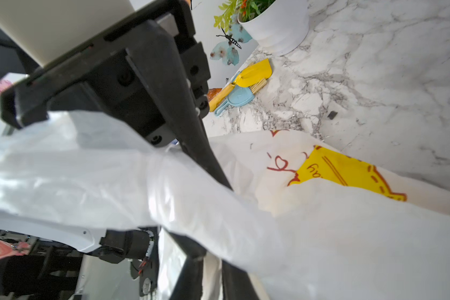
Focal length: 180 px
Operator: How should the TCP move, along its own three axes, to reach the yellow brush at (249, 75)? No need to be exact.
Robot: It's 10 centimeters to the right, 4 centimeters up and 41 centimeters forward in the gripper's frame.
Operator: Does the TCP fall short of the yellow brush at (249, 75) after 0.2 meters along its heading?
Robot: Yes
